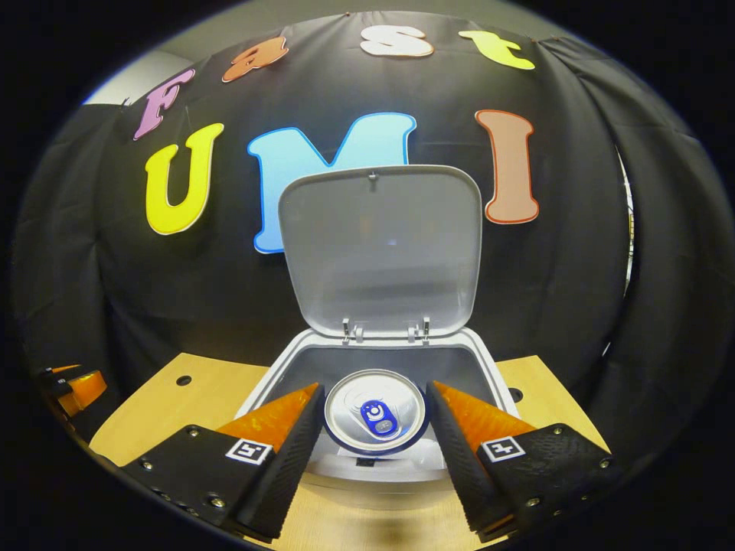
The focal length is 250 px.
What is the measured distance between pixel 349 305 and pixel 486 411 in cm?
17.4

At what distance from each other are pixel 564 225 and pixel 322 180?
55.9cm

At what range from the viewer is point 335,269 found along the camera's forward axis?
224mm

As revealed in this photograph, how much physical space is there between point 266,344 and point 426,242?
1.659ft

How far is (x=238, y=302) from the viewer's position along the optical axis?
0.515 m

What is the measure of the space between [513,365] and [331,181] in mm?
636

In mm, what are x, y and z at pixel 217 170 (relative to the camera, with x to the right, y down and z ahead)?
(-335, -270, 428)

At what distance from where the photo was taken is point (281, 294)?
1.636ft

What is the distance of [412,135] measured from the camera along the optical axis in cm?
39.0

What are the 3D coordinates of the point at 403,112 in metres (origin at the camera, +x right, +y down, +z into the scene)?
(0.067, -0.365, 0.377)

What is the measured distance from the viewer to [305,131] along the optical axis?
0.397 metres

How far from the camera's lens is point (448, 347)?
0.774 feet

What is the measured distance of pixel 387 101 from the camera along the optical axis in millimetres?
372

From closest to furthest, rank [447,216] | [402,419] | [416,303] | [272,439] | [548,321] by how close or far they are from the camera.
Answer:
[272,439], [402,419], [447,216], [416,303], [548,321]

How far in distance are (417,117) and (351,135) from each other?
0.450 feet

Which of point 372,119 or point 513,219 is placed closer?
point 372,119

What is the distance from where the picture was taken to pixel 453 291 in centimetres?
22.0

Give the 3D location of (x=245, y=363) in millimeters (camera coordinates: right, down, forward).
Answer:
(-337, 271, 573)

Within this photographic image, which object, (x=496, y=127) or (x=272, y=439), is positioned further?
(x=496, y=127)

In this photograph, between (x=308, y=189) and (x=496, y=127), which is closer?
(x=308, y=189)

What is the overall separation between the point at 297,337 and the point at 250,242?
1.053 ft

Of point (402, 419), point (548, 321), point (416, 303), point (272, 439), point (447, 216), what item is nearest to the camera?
point (272, 439)

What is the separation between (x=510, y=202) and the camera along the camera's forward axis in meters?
0.426
